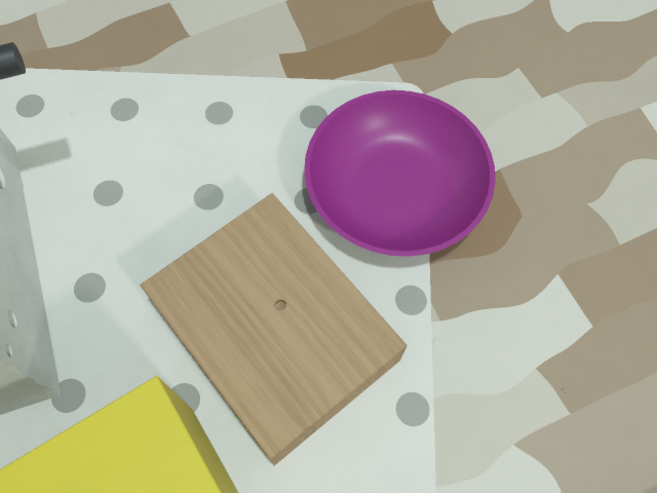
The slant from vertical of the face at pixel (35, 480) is 90 degrees.
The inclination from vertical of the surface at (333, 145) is 44 degrees.
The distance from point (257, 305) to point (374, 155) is 12 centimetres.
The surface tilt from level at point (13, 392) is 90 degrees.
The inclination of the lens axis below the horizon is 66 degrees.
